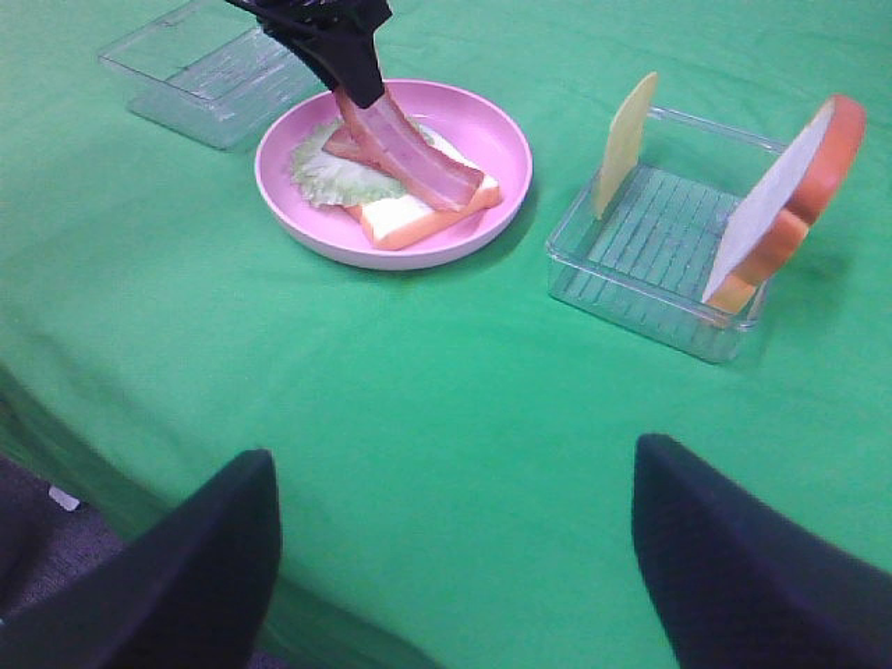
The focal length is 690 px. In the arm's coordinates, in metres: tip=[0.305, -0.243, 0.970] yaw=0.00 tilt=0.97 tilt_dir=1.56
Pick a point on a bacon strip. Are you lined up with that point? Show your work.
Bacon strip: pixel (392, 145)
Going straight down, the gripper lands: below the image
Offset right in the image ≈ -0.026 m
Offset up in the image ≈ 0.344 m
Image right, in the arm's axes = (cos(yaw), sin(yaw)) = (cos(0.00), sin(0.00)) = (1.000, 0.000)
Image up, in the arm's axes = (-sin(yaw), cos(yaw)) = (0.000, 1.000)
Move = offset right × image right + offset up × image up = -0.026 × (1.000, 0.000) + 0.344 × (0.000, 1.000) = (-0.026, 0.344) m
Goal = tip + move = (0.305, -0.243) + (-0.026, 0.344) = (0.279, 0.101) m
Length of the move = √((-0.026)² + 0.344²) = 0.345 m
Lined up (within 0.02 m)? 0.345 ≥ 0.02, so no
